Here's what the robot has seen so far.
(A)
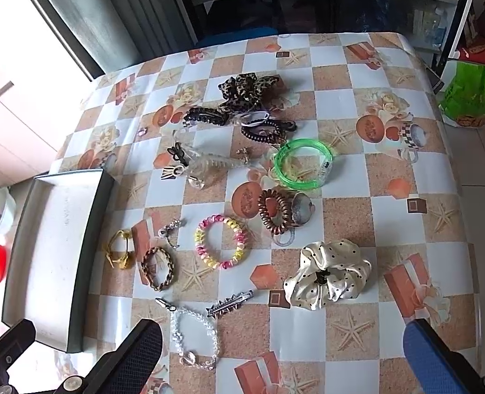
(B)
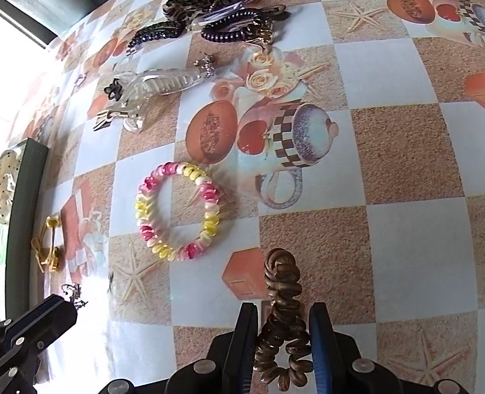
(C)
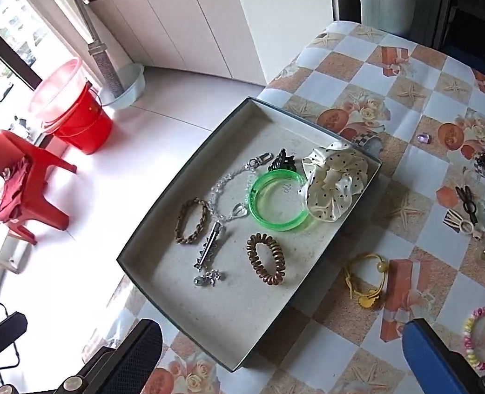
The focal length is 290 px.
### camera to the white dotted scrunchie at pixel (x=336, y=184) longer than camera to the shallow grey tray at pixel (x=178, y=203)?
no

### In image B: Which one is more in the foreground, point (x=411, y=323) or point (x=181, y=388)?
point (x=181, y=388)

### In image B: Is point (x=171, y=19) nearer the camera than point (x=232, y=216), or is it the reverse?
point (x=232, y=216)

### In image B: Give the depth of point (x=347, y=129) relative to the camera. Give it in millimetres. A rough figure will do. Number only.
168

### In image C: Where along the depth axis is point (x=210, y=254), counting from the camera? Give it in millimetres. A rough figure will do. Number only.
342

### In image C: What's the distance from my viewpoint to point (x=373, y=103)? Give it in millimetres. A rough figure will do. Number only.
380

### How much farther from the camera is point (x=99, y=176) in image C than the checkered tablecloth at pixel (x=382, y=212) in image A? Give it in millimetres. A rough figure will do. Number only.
1031

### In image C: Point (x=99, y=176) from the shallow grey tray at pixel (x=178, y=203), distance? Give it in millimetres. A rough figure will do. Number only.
1175

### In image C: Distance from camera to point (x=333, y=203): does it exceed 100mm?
yes

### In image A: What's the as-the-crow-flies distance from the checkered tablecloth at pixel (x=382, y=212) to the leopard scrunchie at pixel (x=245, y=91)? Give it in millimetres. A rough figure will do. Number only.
269

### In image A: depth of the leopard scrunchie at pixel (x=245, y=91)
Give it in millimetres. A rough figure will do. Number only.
426

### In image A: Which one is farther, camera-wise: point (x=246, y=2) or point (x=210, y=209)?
point (x=246, y=2)

